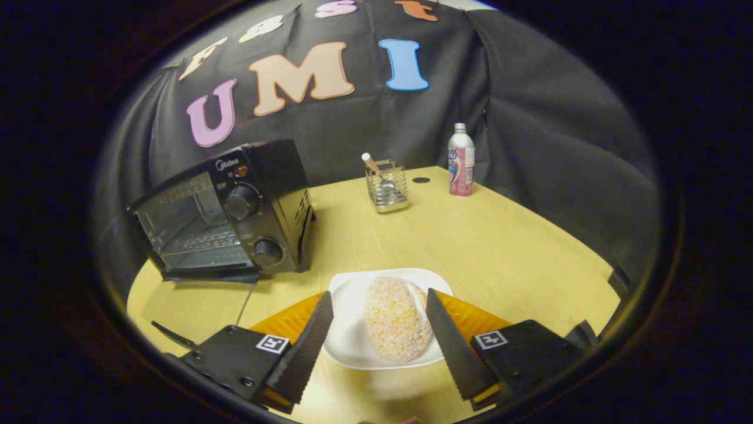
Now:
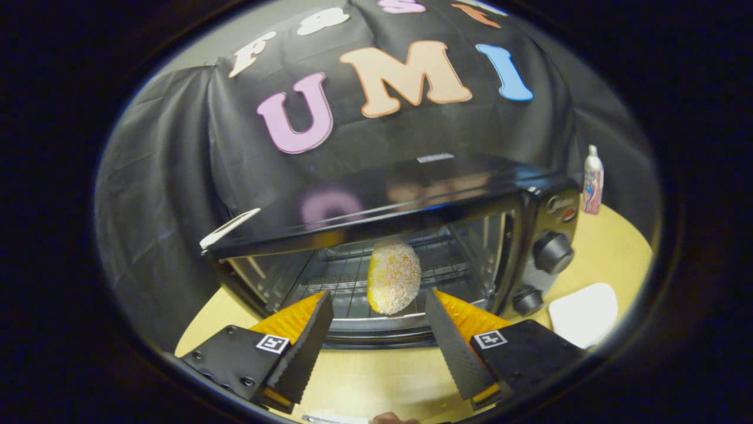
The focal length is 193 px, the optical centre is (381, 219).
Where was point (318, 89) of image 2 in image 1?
[229, 93]
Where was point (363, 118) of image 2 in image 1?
[256, 116]
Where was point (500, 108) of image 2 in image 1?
[384, 99]
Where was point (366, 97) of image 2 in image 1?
[259, 99]
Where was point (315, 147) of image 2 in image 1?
[221, 141]
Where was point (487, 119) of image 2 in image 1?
[364, 110]
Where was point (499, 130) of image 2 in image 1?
[376, 120]
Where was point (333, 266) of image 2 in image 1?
[200, 232]
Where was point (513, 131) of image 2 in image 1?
[393, 120]
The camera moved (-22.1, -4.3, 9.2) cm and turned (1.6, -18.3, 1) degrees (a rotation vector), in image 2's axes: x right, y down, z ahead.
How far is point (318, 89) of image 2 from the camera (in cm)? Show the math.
Match in image 1: (229, 93)
Lens distortion: too large to triangulate
Depth by eye ≈ 46.0 cm
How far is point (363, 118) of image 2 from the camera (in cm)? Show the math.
Match in image 1: (256, 116)
Lens distortion: too large to triangulate
Depth by eye ≈ 50.6 cm
